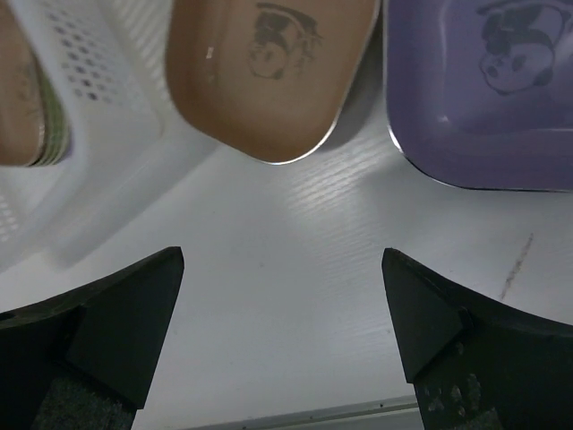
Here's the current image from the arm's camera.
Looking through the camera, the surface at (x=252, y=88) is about 26.4 cm away.
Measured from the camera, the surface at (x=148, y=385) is 11.7 cm away.
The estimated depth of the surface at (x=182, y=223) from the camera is 32.8 cm.
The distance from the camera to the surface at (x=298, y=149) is 24.1 cm.
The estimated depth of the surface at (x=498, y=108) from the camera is 19.8 cm.
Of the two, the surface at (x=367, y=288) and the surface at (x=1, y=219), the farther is the surface at (x=1, y=219).
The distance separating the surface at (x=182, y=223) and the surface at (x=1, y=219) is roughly 27.8 cm.
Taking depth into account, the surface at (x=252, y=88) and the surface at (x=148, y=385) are 21.1 cm apart.
